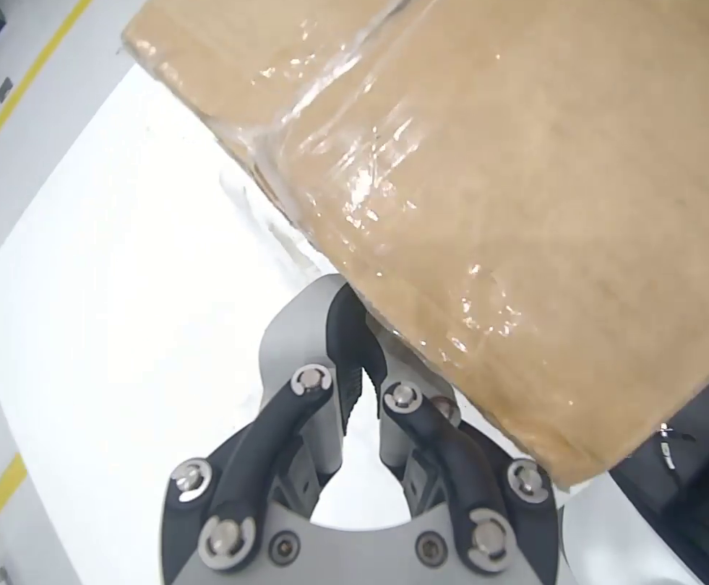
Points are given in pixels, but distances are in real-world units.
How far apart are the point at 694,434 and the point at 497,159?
673 millimetres

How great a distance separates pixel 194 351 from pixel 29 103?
77.44 inches

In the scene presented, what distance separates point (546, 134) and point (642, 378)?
0.063 meters

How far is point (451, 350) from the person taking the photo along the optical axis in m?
0.084

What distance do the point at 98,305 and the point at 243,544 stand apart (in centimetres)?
39.5

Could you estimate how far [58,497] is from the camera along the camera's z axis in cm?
34.5

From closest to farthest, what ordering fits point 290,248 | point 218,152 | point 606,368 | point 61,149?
point 606,368
point 290,248
point 218,152
point 61,149

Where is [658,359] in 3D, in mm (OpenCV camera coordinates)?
(71, 15, 75)

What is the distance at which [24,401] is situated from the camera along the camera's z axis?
0.378m

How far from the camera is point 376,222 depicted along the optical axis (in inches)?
3.56

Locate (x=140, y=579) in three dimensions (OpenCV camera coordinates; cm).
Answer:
(-20.5, 27.3, 30.2)

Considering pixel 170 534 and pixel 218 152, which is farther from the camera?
pixel 218 152

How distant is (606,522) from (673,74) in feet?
1.879

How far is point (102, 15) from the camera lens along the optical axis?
1.402 m

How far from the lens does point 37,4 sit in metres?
1.599

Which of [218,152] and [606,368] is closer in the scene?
[606,368]

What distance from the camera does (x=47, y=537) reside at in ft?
3.618

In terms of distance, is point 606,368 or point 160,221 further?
point 160,221

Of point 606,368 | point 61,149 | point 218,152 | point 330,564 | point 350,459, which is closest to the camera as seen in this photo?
point 330,564

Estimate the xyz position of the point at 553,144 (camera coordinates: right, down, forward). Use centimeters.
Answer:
(4.9, -3.7, 8.4)

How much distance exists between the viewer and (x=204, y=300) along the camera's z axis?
0.318 metres

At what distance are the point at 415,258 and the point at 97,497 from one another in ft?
1.395

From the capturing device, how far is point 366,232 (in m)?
0.091
